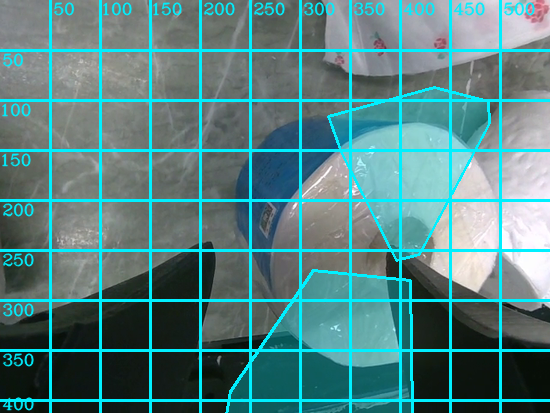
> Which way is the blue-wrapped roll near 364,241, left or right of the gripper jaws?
right
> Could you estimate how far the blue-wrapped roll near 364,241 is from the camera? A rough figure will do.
approximately 0.15 meters
